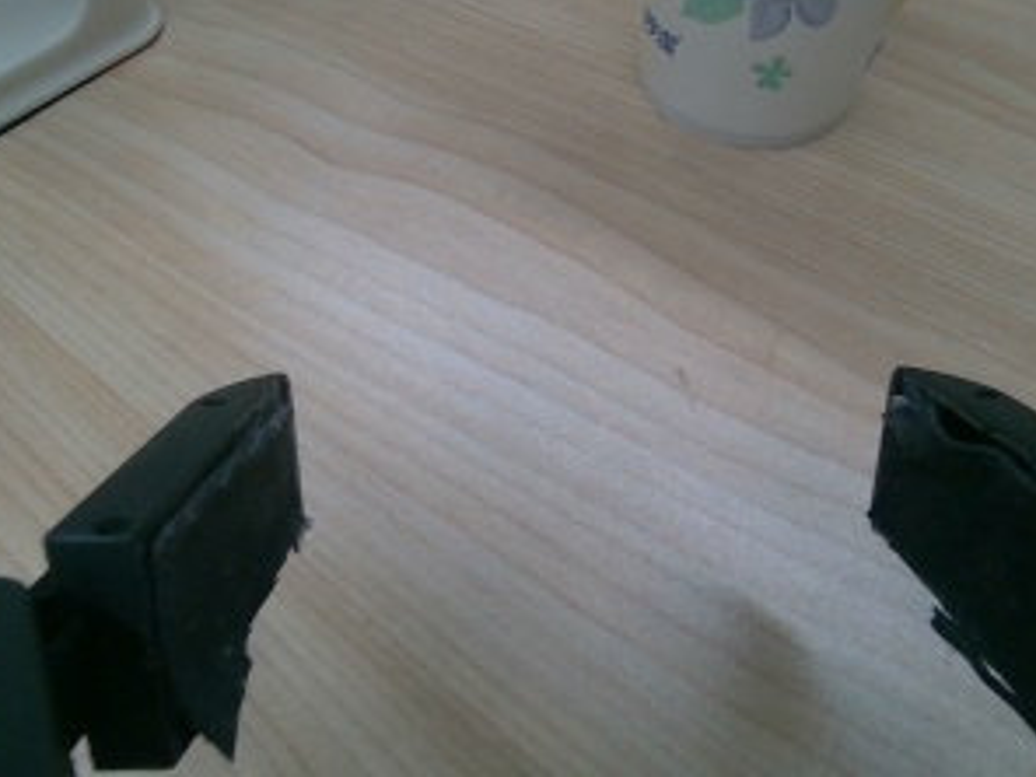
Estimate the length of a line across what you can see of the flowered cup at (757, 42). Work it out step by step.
Physical span ≈ 5.0 cm
Edge pixels: (645, 42), (880, 42)
Apparent span = 880 − 645 = 235 px
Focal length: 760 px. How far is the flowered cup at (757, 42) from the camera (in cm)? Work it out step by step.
Distance from the camera = focal length × physical span ÷ apparent span = 760 × 5.0 ÷ 235 = 16.2 cm
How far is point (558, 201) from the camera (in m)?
0.170
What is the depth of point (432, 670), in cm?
11.3
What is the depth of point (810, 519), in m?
0.127
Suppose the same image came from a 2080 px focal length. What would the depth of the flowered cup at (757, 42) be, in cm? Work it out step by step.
Distance from the camera = focal length × physical span ÷ apparent span = 2080 × 5.0 ÷ 235 = 44.3 cm
